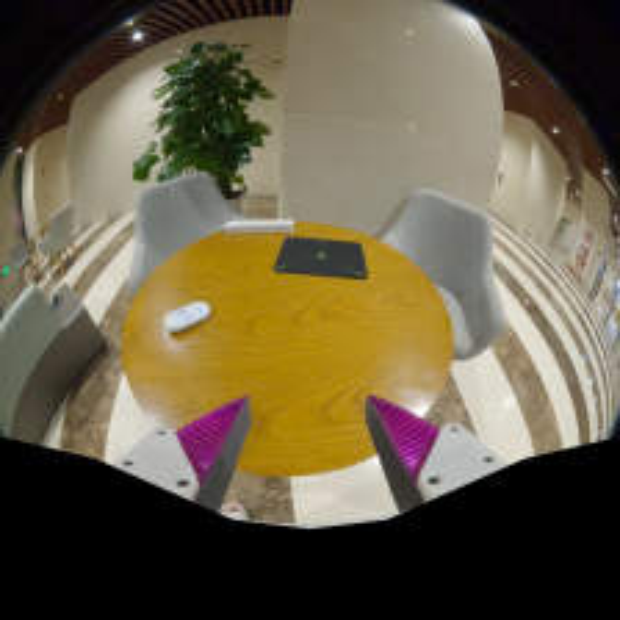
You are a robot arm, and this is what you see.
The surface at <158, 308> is 0 millimetres above the tabletop.
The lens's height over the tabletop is 349 millimetres.
